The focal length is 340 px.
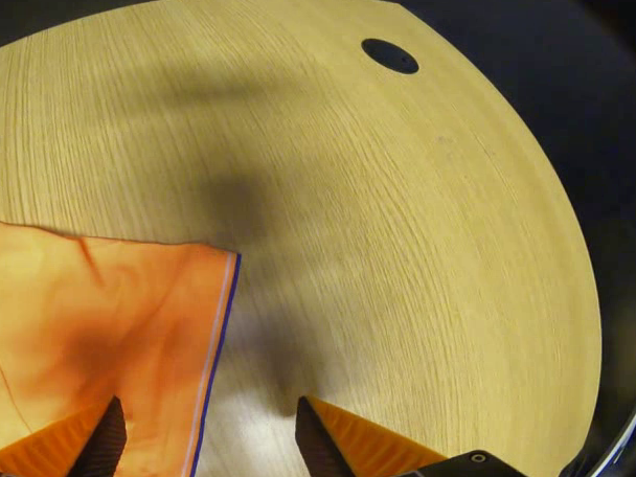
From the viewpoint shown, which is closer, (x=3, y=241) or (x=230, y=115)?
(x=3, y=241)

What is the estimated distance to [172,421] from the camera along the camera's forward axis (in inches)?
4.81

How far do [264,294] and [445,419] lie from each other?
0.15m

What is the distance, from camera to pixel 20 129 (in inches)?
5.52

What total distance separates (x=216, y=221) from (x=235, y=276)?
0.03 m

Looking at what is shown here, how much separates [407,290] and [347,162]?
0.09m

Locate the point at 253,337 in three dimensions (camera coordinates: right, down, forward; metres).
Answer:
(-0.029, 0.053, 0.150)

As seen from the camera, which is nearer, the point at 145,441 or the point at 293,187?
the point at 145,441

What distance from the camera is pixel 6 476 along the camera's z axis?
3.5 centimetres

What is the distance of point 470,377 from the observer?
185 mm

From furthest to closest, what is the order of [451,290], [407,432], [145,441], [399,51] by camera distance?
[399,51], [451,290], [407,432], [145,441]

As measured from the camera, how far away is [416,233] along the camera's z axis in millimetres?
200

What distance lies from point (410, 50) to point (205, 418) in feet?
1.23

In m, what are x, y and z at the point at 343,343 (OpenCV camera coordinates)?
(0.016, 0.059, 0.164)

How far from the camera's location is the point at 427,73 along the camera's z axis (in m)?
0.27

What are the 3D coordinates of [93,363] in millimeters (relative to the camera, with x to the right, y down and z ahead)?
(-100, 66, 118)

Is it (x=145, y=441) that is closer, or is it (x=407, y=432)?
(x=145, y=441)

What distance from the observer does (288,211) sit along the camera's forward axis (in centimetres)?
17.7

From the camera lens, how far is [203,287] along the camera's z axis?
14.7 cm

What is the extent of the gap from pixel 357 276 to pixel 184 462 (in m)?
0.14

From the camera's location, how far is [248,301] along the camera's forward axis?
0.506 ft

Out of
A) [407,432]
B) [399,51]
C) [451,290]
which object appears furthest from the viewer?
[399,51]

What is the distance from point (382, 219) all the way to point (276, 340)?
3.85 inches
